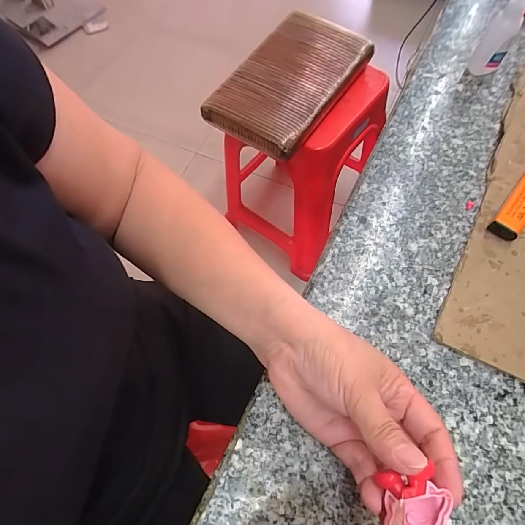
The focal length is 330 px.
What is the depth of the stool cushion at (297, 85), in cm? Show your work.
Endpoints: (335, 23), (239, 140)
True size ≈ 32.5 cm
Size in the image = √((335 - 239)² + (140 - 23)²) = 151 px
Depth = focal length × true size / size in the image = 330 × 32.5 / 151 = 71.0 cm
